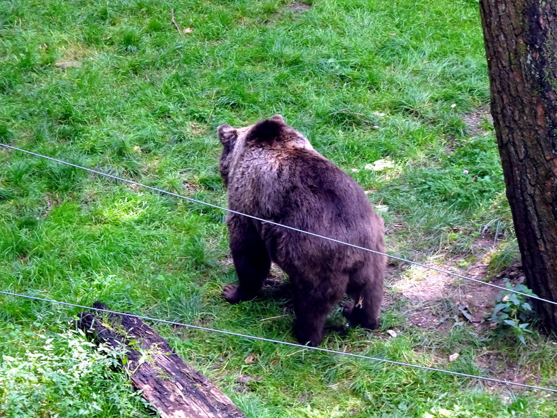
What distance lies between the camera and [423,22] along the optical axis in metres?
9.10

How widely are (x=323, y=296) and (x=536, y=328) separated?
4.87 ft

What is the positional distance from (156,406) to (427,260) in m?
2.72

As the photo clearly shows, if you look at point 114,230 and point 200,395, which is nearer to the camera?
point 200,395

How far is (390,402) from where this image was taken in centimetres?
445

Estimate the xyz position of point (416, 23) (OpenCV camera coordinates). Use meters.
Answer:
(1.77, -2.39, 9.08)

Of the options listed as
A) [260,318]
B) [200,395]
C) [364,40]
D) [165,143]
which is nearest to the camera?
[200,395]

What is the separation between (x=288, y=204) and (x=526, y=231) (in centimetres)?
161

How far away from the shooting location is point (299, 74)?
27.1ft

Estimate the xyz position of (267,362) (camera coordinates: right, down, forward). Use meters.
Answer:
(-0.08, 1.06, 4.84)

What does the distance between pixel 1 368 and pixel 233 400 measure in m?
1.44

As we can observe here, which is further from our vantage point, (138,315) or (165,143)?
(165,143)

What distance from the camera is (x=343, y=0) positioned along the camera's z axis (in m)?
9.59

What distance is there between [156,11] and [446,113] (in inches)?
165

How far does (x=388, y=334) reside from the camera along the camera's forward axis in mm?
5158

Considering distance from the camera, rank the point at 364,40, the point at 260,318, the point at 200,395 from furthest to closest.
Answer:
the point at 364,40 → the point at 260,318 → the point at 200,395

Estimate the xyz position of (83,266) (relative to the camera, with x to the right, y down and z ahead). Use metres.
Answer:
(-1.58, 0.46, 5.62)

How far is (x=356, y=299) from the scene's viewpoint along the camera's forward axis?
4.99m

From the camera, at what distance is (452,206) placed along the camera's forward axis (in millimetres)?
6343

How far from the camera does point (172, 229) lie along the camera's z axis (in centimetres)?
621

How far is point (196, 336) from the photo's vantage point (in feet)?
16.6

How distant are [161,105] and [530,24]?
443 centimetres

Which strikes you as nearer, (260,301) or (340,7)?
(260,301)
